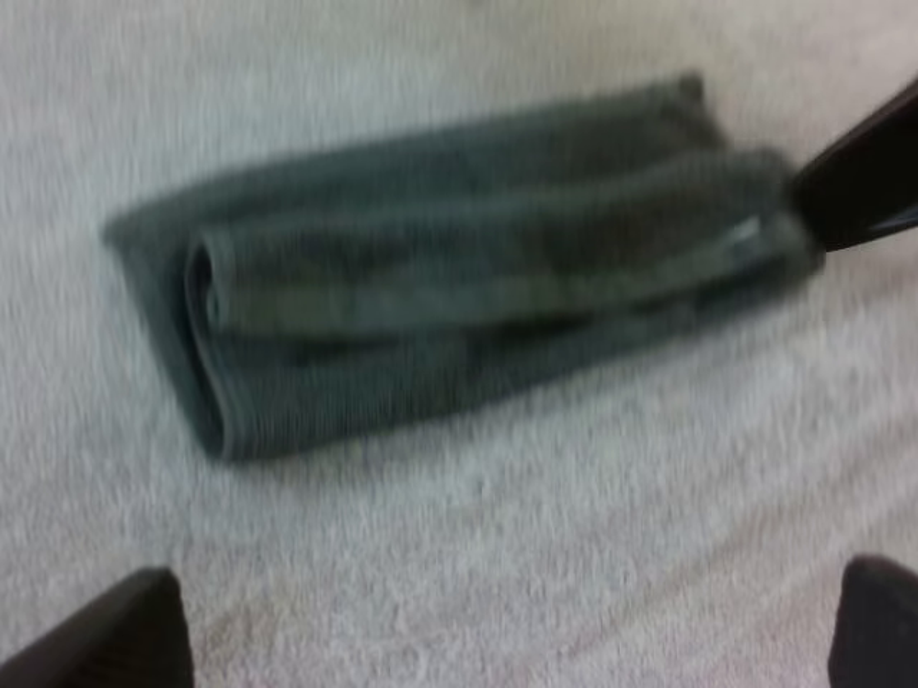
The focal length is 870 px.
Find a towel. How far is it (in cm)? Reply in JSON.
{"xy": [375, 287], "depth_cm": 31.4}
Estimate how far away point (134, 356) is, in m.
0.297
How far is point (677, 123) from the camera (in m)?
0.406
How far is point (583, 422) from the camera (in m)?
0.347
